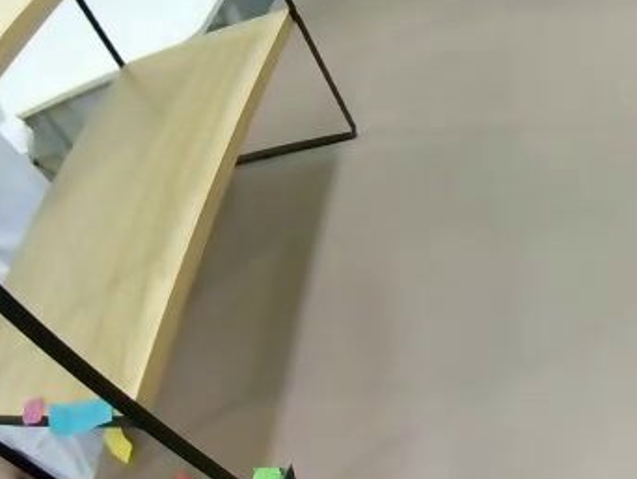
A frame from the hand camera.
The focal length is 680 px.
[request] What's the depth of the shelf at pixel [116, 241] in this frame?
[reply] Maybe 0.467 meters.
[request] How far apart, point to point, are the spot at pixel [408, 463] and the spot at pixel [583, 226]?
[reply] Somewhere around 0.230 meters.
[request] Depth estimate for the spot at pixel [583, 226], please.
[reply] Its depth is about 0.503 meters.
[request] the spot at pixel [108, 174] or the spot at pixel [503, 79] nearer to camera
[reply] Should be the spot at pixel [108, 174].
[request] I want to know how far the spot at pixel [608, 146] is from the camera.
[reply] The spot at pixel [608, 146] sits about 0.547 meters away.
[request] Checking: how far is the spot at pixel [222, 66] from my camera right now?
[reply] 0.577 meters, roughly.
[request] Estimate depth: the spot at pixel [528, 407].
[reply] 0.426 meters or so.
